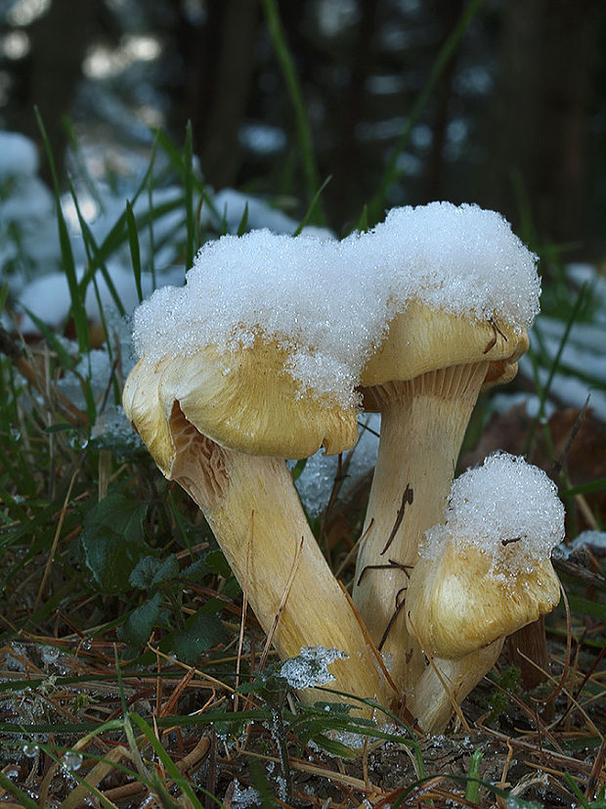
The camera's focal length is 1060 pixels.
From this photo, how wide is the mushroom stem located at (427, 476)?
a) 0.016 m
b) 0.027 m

a) 0.016 m

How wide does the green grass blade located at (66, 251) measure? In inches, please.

0.1 in.

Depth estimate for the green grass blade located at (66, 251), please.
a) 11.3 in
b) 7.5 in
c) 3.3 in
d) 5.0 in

a) 11.3 in

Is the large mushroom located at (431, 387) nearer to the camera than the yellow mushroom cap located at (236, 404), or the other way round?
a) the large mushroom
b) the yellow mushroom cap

b) the yellow mushroom cap

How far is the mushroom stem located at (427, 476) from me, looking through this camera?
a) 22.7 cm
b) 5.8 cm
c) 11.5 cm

a) 22.7 cm

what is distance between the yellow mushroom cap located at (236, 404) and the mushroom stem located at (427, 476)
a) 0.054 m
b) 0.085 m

a) 0.054 m

